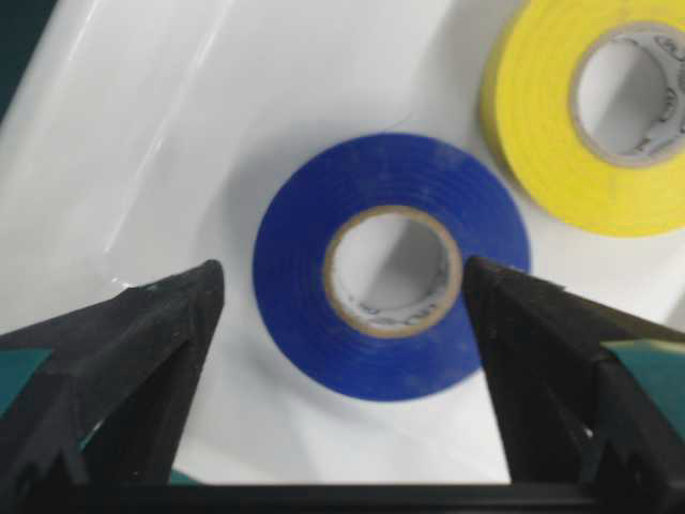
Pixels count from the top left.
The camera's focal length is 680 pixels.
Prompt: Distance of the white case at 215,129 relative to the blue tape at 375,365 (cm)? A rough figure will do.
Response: approximately 8 centimeters

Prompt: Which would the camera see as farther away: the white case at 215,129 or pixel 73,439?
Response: the white case at 215,129

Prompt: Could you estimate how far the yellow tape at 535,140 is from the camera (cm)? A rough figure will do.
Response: approximately 18 centimeters

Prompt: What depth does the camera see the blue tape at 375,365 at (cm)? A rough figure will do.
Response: approximately 19 centimeters

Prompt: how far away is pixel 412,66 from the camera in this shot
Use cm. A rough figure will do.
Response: approximately 19 centimeters

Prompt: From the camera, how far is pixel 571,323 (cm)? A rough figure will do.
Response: approximately 11 centimeters

